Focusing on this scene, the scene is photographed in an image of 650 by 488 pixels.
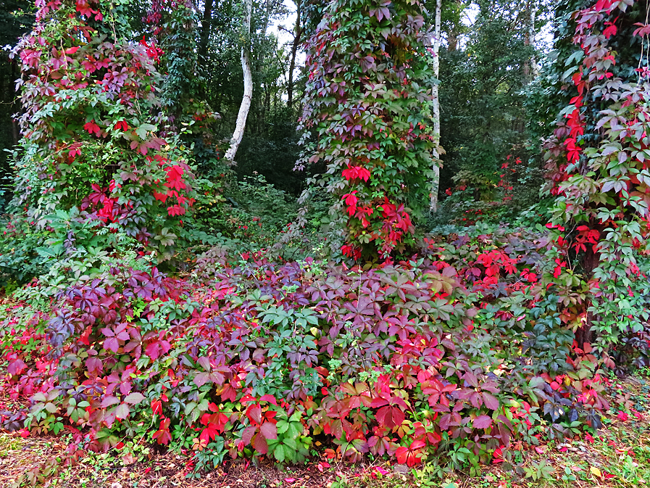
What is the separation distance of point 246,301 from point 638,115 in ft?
9.32

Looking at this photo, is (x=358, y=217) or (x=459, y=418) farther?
(x=358, y=217)

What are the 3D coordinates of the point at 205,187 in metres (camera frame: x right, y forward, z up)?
(-1.87, 5.96, 0.88)

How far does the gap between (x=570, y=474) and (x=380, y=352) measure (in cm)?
122

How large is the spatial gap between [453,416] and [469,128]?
1327 centimetres

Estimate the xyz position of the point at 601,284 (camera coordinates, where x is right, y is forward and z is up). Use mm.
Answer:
(1968, 2791, -289)

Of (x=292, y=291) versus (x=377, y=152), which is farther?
(x=377, y=152)

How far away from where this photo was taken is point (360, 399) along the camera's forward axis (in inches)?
88.8

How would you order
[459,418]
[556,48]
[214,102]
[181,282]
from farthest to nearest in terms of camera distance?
1. [214,102]
2. [556,48]
3. [181,282]
4. [459,418]

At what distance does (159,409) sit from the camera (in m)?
2.34

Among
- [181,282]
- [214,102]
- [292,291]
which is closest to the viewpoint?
[292,291]

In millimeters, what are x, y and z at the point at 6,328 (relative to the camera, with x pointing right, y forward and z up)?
(-2561, 3019, -681)

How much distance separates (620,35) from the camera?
276 cm

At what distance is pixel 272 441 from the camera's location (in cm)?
217

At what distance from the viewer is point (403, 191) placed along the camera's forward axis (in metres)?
4.05

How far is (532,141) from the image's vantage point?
7.27 m

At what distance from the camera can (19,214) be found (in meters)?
4.53

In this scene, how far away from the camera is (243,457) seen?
2.28m

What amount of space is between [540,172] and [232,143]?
6882mm

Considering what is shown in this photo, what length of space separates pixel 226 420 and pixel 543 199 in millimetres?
5127

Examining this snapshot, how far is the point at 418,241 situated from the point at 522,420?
2.05m

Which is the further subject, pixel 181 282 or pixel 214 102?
pixel 214 102

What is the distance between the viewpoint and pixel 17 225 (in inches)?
188
